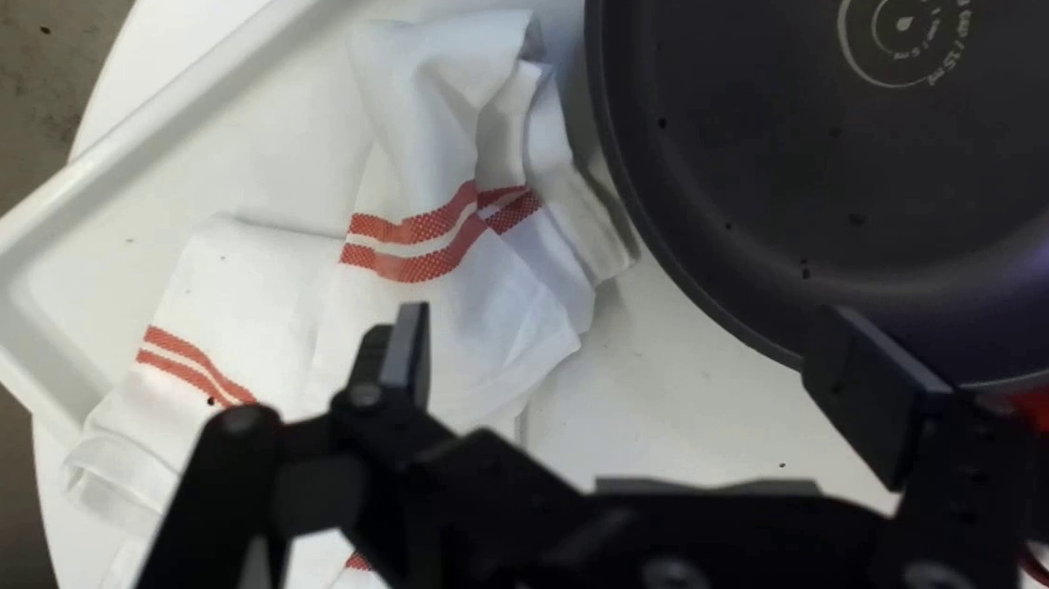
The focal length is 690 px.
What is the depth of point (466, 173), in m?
0.29
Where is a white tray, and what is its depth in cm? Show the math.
Position in the image: (220, 149)
Edges: (218, 45), (345, 221)
Span in the image = √((345 − 218)² + (221 − 45)²) = 217 px
Physical span ≈ 9.7 cm
Depth = focal length × physical span / span in the image = 690 × 9.7 / 217 = 30.8 cm
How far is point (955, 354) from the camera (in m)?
0.31
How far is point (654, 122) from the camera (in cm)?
31.9
